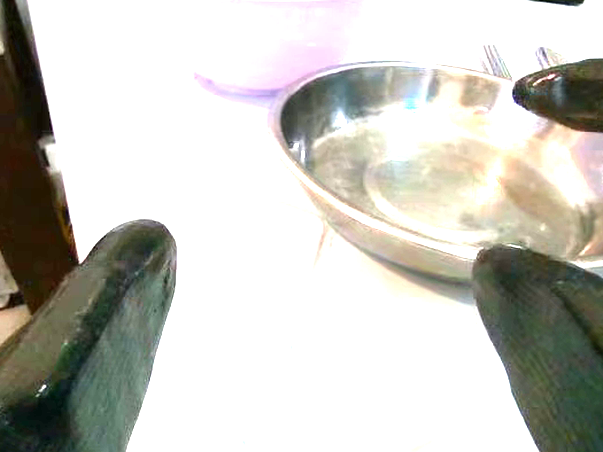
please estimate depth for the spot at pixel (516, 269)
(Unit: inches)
3.4
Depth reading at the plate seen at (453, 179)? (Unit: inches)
8.9
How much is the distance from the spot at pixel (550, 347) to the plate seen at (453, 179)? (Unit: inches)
6.3
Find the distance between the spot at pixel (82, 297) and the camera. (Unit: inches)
2.6
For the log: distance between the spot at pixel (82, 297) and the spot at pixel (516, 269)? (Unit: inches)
2.9
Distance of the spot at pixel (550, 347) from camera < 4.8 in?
yep
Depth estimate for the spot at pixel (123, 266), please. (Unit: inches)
3.0
